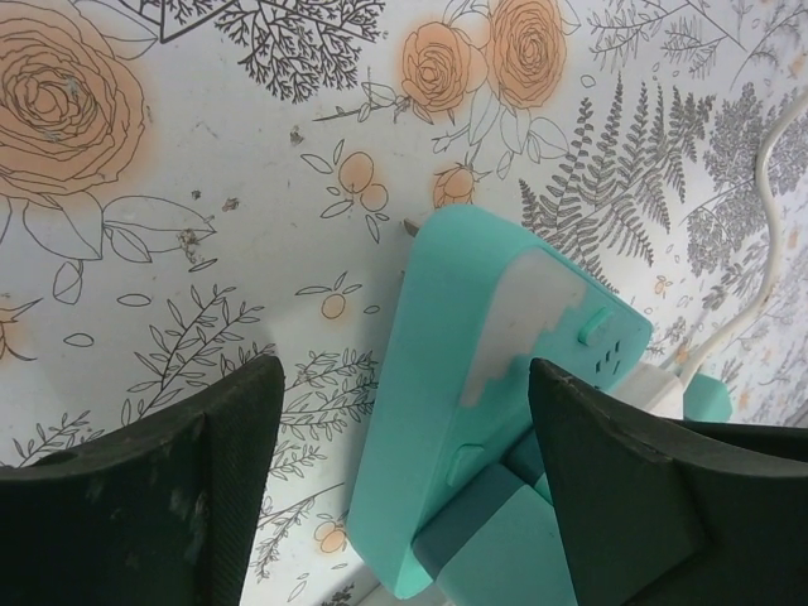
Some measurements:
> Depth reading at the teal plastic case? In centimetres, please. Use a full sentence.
The depth at the teal plastic case is 12.6 cm.
